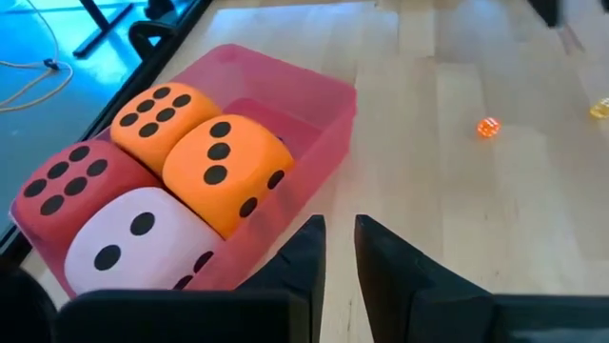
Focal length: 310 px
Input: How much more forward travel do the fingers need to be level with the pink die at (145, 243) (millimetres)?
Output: 69 millimetres
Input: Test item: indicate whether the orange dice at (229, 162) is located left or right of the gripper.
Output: left
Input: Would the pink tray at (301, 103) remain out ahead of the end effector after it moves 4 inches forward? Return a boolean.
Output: true
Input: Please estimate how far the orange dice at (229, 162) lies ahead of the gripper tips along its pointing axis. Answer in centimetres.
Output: 11.5 centimetres
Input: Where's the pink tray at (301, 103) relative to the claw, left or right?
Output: left
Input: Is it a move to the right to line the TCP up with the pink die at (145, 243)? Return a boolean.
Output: false
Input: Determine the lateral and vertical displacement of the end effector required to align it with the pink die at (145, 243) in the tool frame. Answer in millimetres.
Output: left by 112 millimetres; down by 50 millimetres
